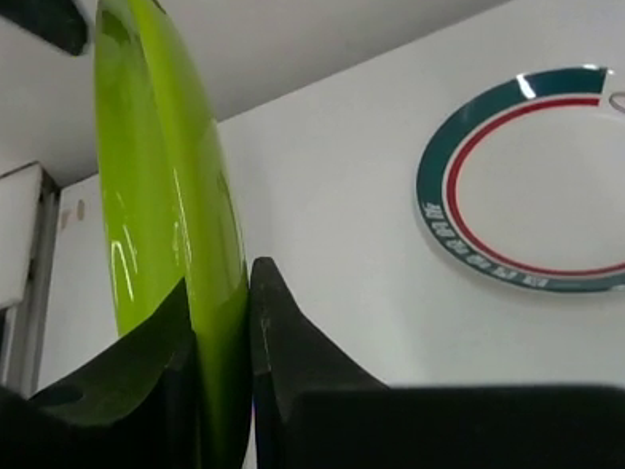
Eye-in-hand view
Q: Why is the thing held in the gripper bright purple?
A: It's lime green, not purple.
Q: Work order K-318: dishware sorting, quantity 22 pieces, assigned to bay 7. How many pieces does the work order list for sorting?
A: The work order lists 22 pieces.
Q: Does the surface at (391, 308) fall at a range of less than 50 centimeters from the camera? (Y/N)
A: Y.
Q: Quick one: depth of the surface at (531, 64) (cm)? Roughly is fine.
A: ~52 centimeters.
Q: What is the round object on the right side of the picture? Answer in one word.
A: Plate
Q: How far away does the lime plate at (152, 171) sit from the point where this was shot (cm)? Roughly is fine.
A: ~19 centimeters.
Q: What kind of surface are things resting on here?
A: They are on a plain, smooth white surface.
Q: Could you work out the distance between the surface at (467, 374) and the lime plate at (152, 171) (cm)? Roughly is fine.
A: ~26 centimeters.
